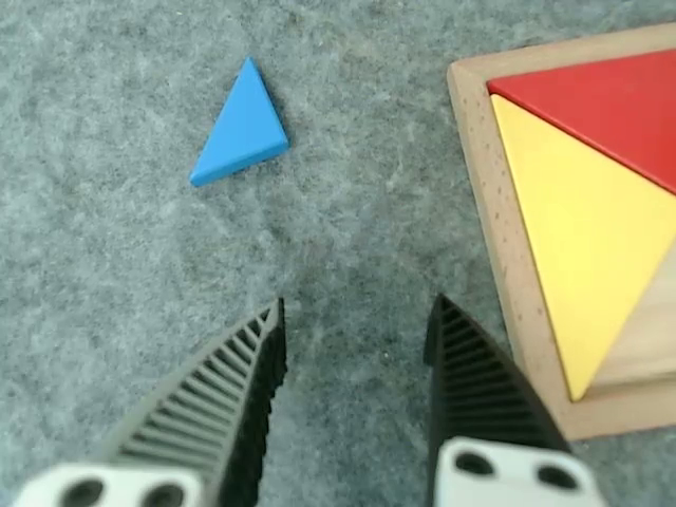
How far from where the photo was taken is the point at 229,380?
0.10 meters

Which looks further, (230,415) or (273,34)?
(273,34)

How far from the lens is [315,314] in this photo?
14.6 centimetres

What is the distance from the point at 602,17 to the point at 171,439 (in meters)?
0.17

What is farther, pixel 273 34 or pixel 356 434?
pixel 273 34

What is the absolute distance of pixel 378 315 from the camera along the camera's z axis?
5.68 inches

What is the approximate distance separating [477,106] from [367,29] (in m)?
0.05

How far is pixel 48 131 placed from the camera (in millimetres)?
162

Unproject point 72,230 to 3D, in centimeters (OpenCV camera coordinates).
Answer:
(-8.2, -0.5, 15.5)

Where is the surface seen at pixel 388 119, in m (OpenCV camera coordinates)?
(0.020, -0.041, 0.154)

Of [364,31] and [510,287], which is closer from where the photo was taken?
[510,287]

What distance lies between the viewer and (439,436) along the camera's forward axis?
0.08 metres

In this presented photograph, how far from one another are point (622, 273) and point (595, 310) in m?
0.01

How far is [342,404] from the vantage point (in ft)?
0.46

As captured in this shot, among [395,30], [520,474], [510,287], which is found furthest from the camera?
[395,30]

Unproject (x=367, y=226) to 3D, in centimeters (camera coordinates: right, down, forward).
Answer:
(1.2, -0.6, 14.9)

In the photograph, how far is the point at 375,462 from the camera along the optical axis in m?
0.14

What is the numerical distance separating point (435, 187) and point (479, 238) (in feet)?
0.07

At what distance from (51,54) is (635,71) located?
7.49 inches

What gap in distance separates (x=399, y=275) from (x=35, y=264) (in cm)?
11.5

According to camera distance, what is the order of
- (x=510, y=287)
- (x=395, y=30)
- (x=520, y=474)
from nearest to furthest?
(x=520, y=474), (x=510, y=287), (x=395, y=30)

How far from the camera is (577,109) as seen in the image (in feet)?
0.47

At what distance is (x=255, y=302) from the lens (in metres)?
0.15
